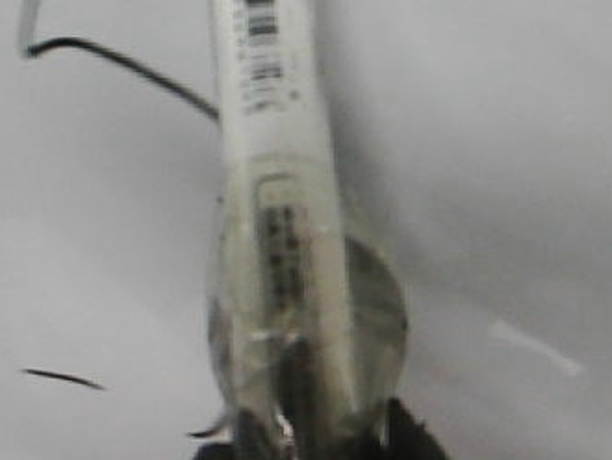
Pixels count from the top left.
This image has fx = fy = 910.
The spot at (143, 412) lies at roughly 231 millimeters from the camera.
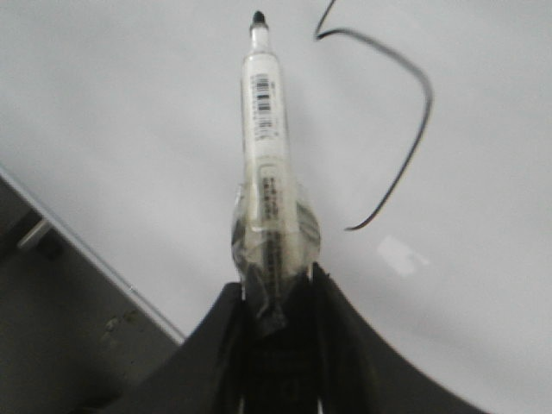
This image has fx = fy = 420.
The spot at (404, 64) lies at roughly 184 millimeters from the camera.
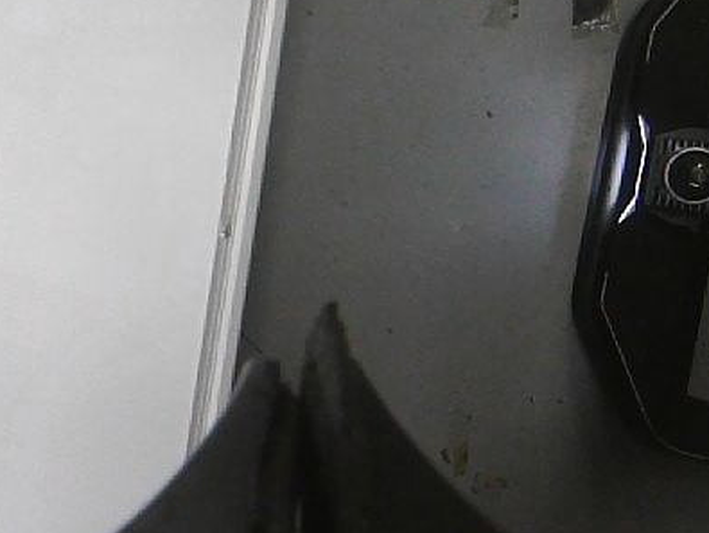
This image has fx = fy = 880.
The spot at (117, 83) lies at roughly 296 millimeters from the camera.
